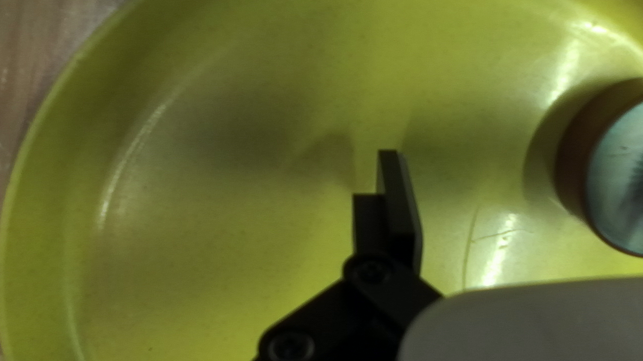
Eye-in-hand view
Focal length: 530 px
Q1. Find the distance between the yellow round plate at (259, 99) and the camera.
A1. About 16.1 cm.

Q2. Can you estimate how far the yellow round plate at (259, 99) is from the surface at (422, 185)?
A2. About 5.8 cm.

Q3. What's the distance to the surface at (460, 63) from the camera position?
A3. About 15.6 cm.

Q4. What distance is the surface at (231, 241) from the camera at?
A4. About 17.6 cm.

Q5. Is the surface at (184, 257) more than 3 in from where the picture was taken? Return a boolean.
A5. True

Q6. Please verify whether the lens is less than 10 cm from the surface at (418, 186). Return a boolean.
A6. False

